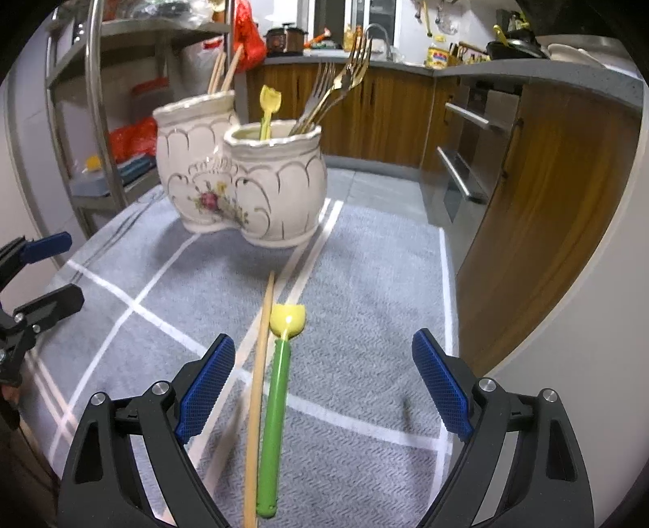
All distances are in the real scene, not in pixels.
- Straight-line distance, pixel (465, 110) to pixel (391, 444)?
- 868mm
- Is pixel (298, 430) less than 51mm away from where the picture was taken? True or false?
- False
- As seen in the photo, which lies farther from the camera: pixel (245, 70) or pixel (391, 444)?
- Pixel (245, 70)
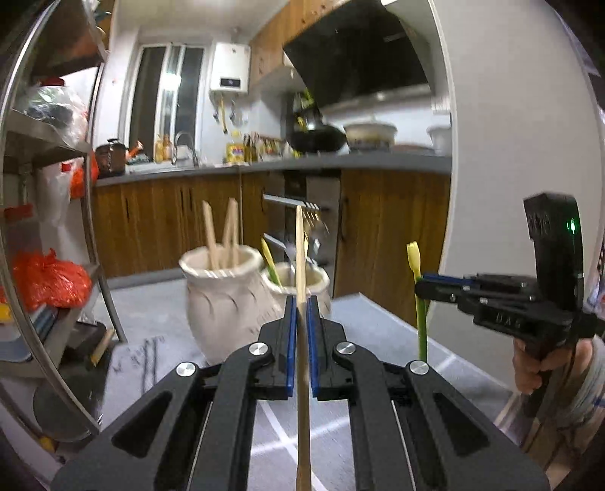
- Straight-line distance, pixel (163, 163) to pixel (383, 106)?
- 1797mm
- Is pixel (163, 163) less than 700mm away from where the picture was taken? True or false?
- False
- As seen in the photo, which lies farther from the camera: pixel (216, 59) or pixel (109, 222)?
- Pixel (216, 59)
